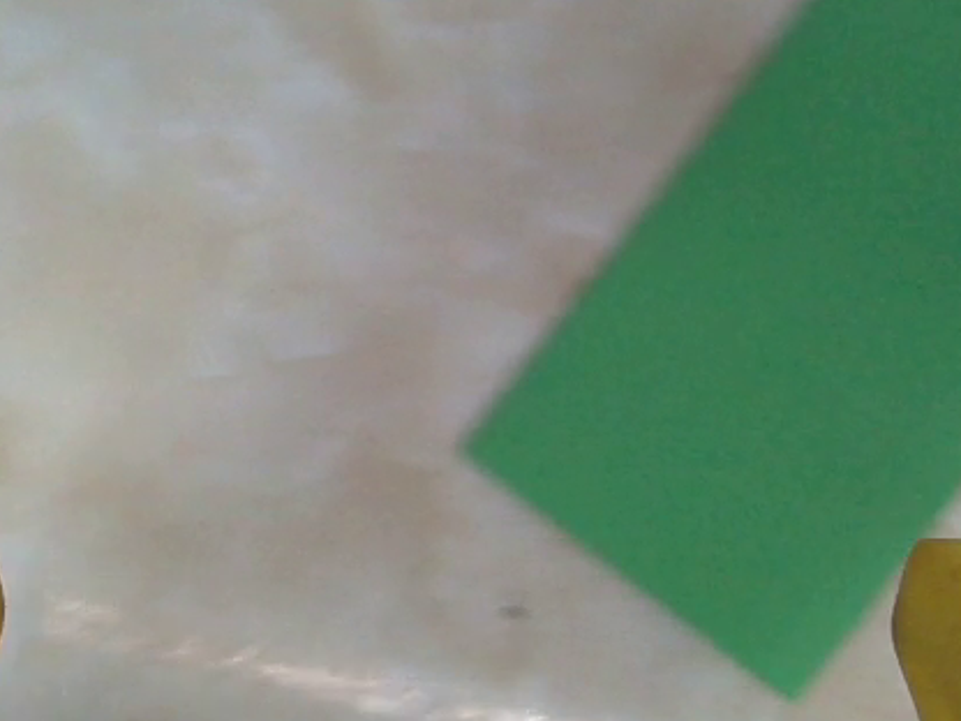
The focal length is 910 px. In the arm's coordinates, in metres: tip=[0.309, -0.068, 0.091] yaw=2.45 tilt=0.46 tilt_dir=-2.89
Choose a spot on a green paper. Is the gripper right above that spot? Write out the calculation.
Green paper: pixel (848, 290)
Spot straight below the gripper: (327, 396)
Gap right in the image ≈ 0.112 m
Gap up in the image ≈ 0.017 m
Image right, in the arm's axes = (cos(yaw), sin(yaw)) = (cos(2.45), sin(2.45)) = (-0.770, 0.638)
Image up, in the arm's axes = (-sin(yaw), cos(yaw)) = (-0.638, -0.770)
Move = gap right · image right + gap up · image up = 0.112 · (-0.770, 0.638) + 0.017 · (-0.638, -0.770) = (-0.097, 0.058) m
Target = tip + move = (0.309, -0.068) + (-0.097, 0.058) = (0.212, -0.010) m
Distance to move = √((-0.097)² + 0.058²) = 0.113 m
Lined up (within 0.02 m)? 0.113 ≥ 0.02, so no
